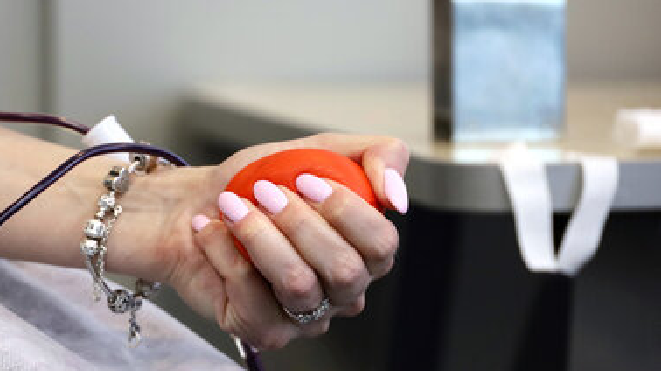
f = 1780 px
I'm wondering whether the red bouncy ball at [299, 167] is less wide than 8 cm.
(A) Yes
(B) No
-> (A)
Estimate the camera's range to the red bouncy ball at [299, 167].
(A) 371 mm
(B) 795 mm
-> (B)
